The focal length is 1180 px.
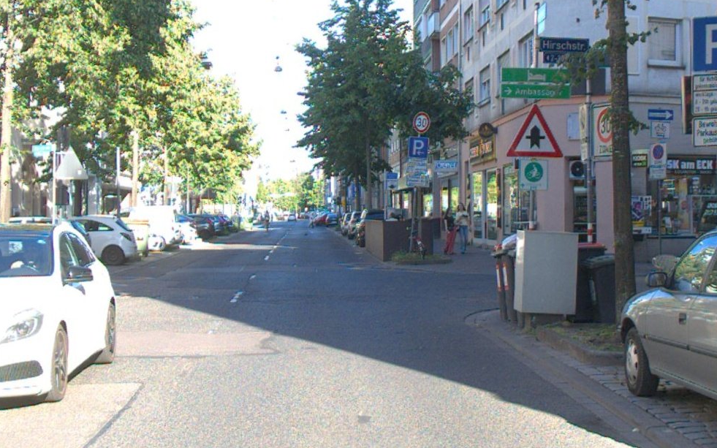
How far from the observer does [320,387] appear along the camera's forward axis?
10585 mm

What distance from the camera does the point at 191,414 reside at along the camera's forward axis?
9.09 meters

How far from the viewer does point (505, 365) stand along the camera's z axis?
40.4 feet

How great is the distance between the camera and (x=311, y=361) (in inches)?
486

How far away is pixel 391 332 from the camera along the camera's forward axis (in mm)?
15485

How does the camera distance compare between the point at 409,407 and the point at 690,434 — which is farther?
the point at 409,407

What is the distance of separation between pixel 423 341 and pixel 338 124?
4891 centimetres

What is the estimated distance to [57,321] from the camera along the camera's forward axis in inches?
380

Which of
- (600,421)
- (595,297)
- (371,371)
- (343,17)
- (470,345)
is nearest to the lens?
(600,421)

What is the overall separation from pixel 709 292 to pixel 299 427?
122 inches

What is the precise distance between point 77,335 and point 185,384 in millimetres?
1065

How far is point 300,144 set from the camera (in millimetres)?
75866

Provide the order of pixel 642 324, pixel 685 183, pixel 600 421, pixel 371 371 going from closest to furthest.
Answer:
pixel 600 421
pixel 642 324
pixel 371 371
pixel 685 183

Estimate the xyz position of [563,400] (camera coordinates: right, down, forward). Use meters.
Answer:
(1.75, 1.43, 10.12)

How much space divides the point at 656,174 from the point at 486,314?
48.7 ft

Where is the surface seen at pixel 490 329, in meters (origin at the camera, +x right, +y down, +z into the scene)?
(1.77, 1.37, 15.99)

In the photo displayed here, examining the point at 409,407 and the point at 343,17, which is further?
the point at 343,17

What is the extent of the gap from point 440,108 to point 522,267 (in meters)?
21.3

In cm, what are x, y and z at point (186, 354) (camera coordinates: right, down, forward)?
(-191, 138, 1303)

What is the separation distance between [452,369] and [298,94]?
5393 centimetres

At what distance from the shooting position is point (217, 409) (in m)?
9.33

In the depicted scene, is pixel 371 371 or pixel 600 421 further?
pixel 371 371

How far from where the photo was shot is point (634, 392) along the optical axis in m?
10.1
